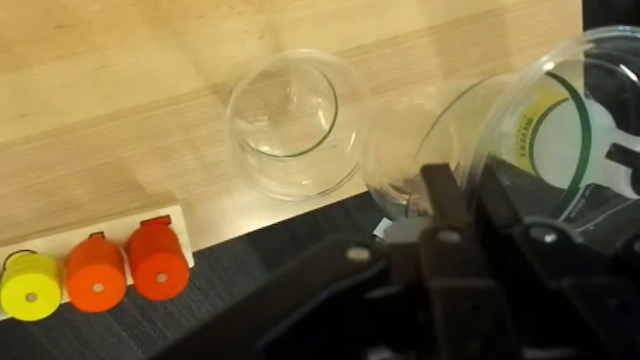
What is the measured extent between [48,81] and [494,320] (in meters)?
0.394

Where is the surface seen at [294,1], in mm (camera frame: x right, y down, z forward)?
(-18, -129, 451)

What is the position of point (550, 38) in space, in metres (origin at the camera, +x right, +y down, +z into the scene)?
(0.199, -0.122, 0.523)

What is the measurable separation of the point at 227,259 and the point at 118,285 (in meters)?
0.946

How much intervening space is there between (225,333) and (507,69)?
1.547ft

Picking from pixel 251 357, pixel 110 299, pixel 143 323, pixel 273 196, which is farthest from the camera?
pixel 143 323

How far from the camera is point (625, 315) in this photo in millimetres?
91

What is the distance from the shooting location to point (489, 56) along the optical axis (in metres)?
0.511

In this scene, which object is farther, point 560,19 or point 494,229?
point 560,19

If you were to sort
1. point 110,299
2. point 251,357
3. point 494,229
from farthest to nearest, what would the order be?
point 110,299, point 494,229, point 251,357

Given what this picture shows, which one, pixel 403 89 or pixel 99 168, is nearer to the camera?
pixel 99 168

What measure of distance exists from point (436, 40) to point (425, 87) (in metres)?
0.038

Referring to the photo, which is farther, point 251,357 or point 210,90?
point 210,90

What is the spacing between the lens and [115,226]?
44.9 cm

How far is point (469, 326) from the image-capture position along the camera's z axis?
90 mm

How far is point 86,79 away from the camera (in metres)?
0.425

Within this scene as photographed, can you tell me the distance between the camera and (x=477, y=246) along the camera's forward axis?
122mm

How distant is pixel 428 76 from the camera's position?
0.500 m

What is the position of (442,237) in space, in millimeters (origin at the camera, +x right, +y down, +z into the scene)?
(25, 12, 124)

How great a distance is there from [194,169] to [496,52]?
0.264m

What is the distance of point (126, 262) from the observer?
0.449 meters

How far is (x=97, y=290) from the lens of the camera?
0.417 metres

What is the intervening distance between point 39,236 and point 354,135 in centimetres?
23.7
